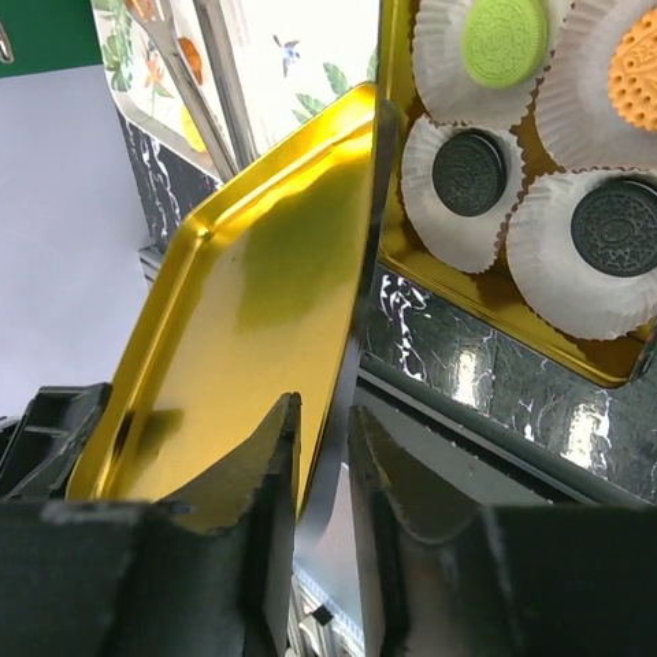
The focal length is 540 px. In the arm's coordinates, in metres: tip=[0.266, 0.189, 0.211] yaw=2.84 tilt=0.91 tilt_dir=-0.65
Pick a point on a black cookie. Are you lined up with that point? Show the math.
Black cookie: pixel (626, 222)
Where the gripper would land if it went straight down: (626, 234)
Error right in the picture ≈ -0.001 m
Error up in the picture ≈ 0.005 m
Picture right, in the arm's axes = (cos(yaw), sin(yaw)) = (cos(2.84), sin(2.84)) = (-0.955, 0.297)
Picture up, in the arm's axes = (-sin(yaw), cos(yaw)) = (-0.297, -0.955)
Move = error right × picture right + error up × picture up = -0.001 × (-0.955, 0.297) + 0.005 × (-0.297, -0.955) = (-0.001, -0.005) m
New position = tip + move = (0.266, 0.189) + (-0.001, -0.005) = (0.265, 0.184) m
Distance to move = √((-0.001)² + (-0.005)²) = 0.005 m
Lined up (within 0.02 m)? 0.005 < 0.02, so yes
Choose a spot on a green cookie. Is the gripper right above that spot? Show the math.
Green cookie: pixel (507, 30)
Where the gripper would land if it went straight down: (626, 234)
Error right in the picture ≈ -0.081 m
Error up in the picture ≈ 0.076 m
Picture right, in the arm's axes = (cos(yaw), sin(yaw)) = (cos(2.84), sin(2.84)) = (-0.955, 0.297)
Picture up, in the arm's axes = (-sin(yaw), cos(yaw)) = (-0.297, -0.955)
Move = error right × picture right + error up × picture up = -0.081 × (-0.955, 0.297) + 0.076 × (-0.297, -0.955) = (0.055, -0.097) m
New position = tip + move = (0.266, 0.189) + (0.055, -0.097) = (0.321, 0.092) m
Distance to move = √(0.055² + (-0.097)²) = 0.112 m
Lined up (within 0.02 m)? 0.112 ≥ 0.02, so no
